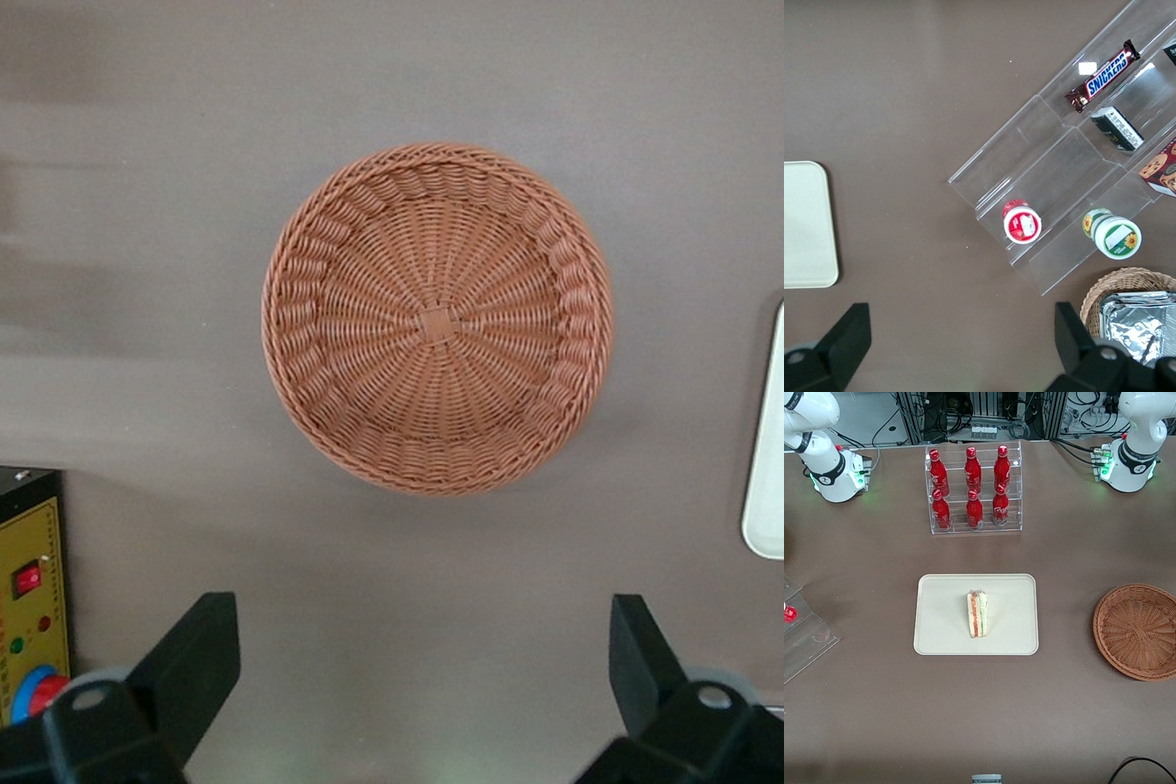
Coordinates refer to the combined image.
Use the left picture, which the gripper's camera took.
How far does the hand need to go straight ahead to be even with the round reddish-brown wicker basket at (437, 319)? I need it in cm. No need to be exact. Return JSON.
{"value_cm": 42}
